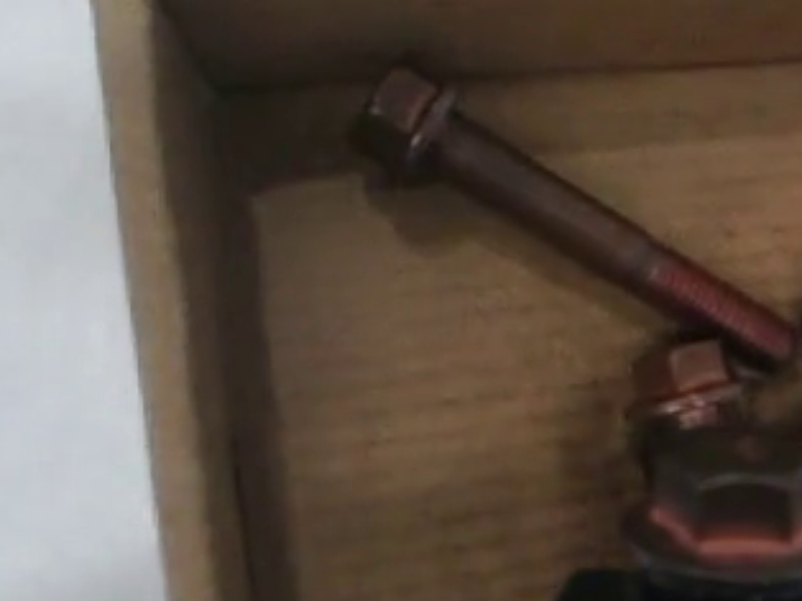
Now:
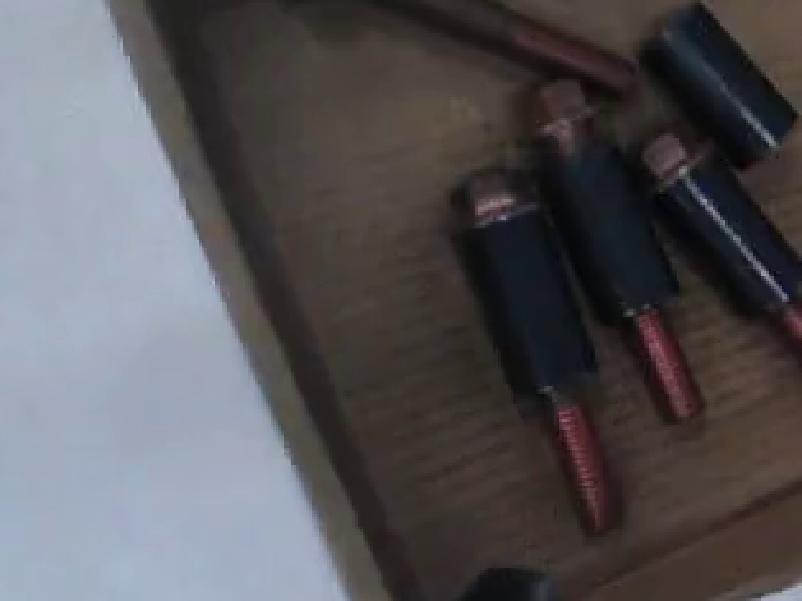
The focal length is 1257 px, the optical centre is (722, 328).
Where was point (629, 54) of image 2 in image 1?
[792, 315]
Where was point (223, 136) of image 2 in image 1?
[245, 348]
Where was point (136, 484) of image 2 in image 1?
out of view
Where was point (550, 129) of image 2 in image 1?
[674, 407]
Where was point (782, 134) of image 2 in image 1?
out of view
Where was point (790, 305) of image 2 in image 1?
out of view
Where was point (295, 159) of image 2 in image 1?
[332, 392]
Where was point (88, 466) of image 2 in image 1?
out of view
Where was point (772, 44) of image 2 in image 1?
out of view
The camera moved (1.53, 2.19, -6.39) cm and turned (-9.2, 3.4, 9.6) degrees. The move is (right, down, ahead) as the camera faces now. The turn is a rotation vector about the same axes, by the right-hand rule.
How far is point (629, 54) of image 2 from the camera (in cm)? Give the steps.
Match in image 1: (792, 315)
Lens distortion: small
Without the rotation = (792, 315) rotated by (9.2, -3.4, -9.6) degrees = (698, 107)
Disparity in x = 698 - 629 = 69 px
Pixels from centre = 698 - 722 = -24 px
Depth = (focal length × move right - pixels from centre × move ahead) / disparity = (1257 × 1.53 - (-24) × (-6.39)) / 69 = (1923.21 - 153.36) / 69 = 1769.85 / 69 = 25.6 cm
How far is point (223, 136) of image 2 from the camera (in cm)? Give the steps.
Match in image 1: (245, 348)
Lens distortion: small
Without the rotation = (245, 348) rotated by (9.2, -3.4, -9.6) degrees = (148, 232)
Disparity in y = 232 - 136 = 96 px
Pixels from centre = 232 - 328 = -96 px
Depth = (focal length × move down - pixels from centre × move ahead) / disparity = (1257 × 2.19 - (-96) × (-6.39)) / 96 = (2752.83 - 613.44) / 96 = 2139.39 / 96 = 22.3 cm
